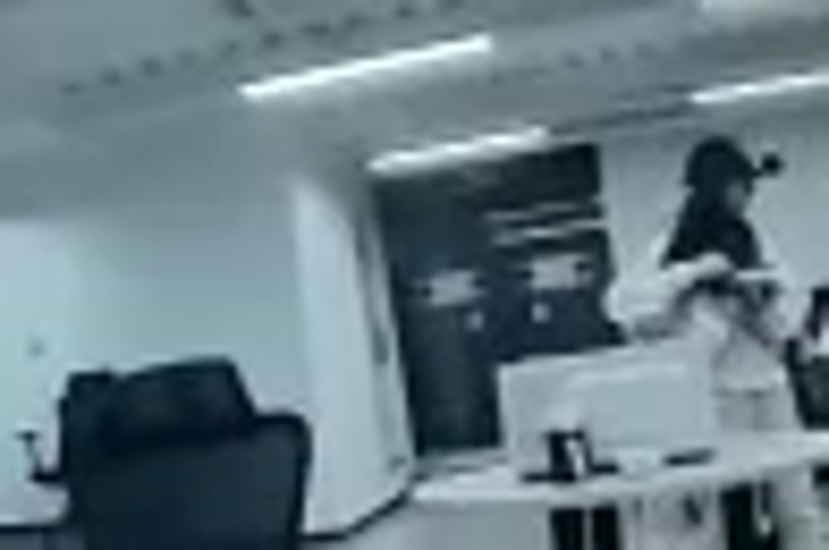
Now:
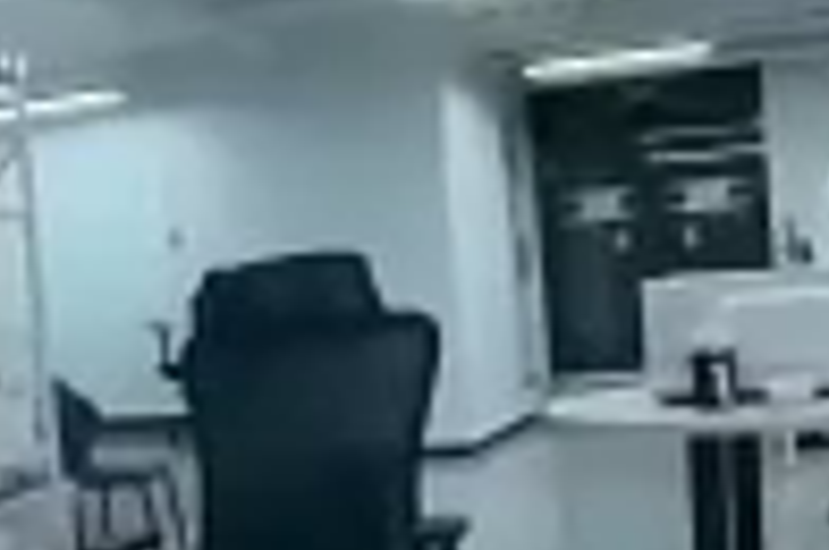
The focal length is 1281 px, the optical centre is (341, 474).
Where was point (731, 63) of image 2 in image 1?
[568, 144]
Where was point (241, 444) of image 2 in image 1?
[124, 546]
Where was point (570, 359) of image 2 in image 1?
[431, 441]
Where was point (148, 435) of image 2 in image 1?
[24, 542]
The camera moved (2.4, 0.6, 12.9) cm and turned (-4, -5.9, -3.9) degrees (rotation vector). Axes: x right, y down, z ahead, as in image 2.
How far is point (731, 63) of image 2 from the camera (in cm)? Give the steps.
Match in image 1: (568, 144)
Lens distortion: too large to triangulate
Estimated depth ≈ 485.1 cm
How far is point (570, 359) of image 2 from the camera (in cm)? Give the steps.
Match in image 1: (431, 441)
Lens distortion: small
With the camera's turn undone = (431, 441) rotated by (4, 5.9, 3.9) degrees = (571, 361)
Disparity in y = 361 − 359 = 2 px, too small to triangulate
Estimated depth ≈ 521.0 cm
